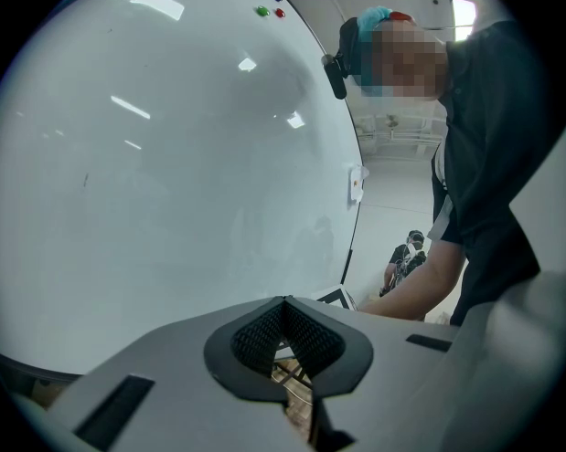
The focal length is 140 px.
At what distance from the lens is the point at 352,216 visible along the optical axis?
2.529 feet

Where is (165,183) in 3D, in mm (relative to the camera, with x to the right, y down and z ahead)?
(-120, -44, 114)

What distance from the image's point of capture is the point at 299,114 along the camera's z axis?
0.250 meters

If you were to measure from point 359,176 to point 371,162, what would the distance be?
8.044 ft

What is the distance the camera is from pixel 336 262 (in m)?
0.681

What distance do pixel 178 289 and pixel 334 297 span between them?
0.227m

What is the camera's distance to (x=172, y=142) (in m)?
0.108

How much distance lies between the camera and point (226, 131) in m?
0.148

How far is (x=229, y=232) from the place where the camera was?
185 millimetres

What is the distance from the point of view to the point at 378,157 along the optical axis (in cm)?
238.6

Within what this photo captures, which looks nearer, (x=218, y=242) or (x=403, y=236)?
(x=218, y=242)

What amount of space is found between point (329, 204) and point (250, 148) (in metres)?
0.337

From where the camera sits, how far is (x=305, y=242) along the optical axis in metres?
0.362

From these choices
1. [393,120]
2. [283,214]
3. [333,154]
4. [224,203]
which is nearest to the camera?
[224,203]

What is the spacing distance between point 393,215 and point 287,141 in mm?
2445

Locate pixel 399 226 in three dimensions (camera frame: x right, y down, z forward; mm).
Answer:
(1821, 11, 1797)

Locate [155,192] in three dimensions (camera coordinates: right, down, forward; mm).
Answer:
(-127, -34, 107)

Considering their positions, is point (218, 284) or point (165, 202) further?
point (218, 284)

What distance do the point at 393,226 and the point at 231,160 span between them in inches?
97.69

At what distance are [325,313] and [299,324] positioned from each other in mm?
19

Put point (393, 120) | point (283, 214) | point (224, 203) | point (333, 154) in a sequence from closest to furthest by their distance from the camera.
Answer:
point (224, 203) → point (283, 214) → point (333, 154) → point (393, 120)

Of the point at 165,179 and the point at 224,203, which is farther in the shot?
the point at 224,203

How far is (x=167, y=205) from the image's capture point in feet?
0.390
